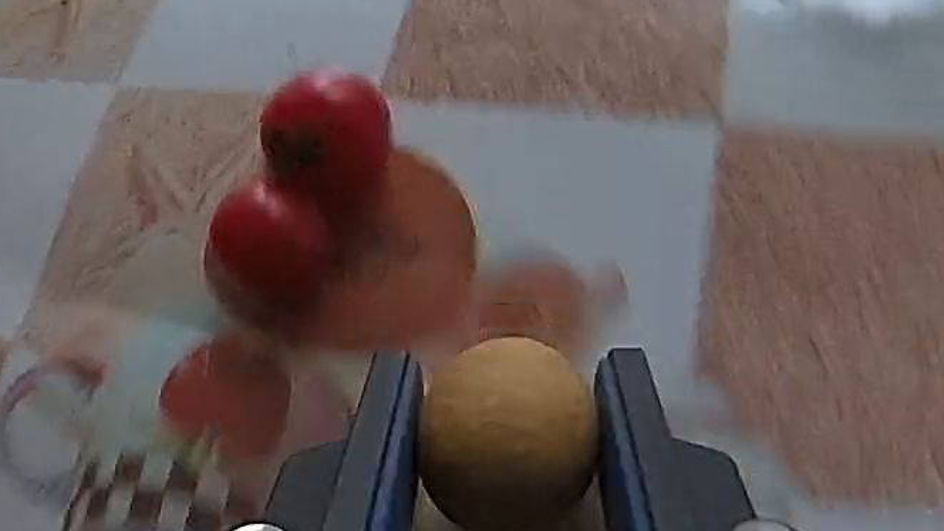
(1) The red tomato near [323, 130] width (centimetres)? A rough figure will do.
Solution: 2 centimetres
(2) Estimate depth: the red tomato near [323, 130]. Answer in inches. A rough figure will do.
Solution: 6 inches
